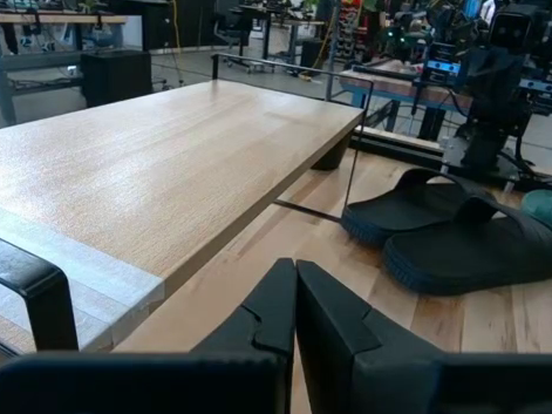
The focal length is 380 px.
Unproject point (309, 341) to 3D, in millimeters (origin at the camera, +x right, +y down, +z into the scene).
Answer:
(8, 30, 85)

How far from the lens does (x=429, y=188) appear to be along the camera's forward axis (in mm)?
564

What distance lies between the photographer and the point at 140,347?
31.0cm

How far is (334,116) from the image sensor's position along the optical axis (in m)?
0.433

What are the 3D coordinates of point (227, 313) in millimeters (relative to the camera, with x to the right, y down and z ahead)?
(-45, 99, 351)

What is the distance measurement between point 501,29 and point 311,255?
1.222 feet

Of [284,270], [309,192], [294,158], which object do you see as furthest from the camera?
[309,192]

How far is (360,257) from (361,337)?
1.287ft

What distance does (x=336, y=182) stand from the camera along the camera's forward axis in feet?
2.026

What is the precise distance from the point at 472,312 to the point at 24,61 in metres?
3.544

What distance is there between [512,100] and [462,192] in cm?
16.2

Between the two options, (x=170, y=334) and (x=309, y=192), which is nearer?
(x=170, y=334)

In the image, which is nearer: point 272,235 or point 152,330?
point 152,330

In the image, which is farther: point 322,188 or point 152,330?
point 322,188

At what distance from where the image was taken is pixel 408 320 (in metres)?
0.365

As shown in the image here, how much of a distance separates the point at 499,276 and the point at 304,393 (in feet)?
0.832

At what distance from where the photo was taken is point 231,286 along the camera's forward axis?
0.383 m

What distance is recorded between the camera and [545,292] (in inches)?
16.53

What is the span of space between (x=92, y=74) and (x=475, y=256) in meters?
3.369

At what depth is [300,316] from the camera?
0.089 metres

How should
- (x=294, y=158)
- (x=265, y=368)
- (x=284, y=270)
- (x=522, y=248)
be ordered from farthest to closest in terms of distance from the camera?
(x=522, y=248) → (x=294, y=158) → (x=284, y=270) → (x=265, y=368)

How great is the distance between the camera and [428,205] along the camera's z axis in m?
0.508

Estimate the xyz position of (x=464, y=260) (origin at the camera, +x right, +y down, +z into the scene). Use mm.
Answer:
(201, 57, 407)
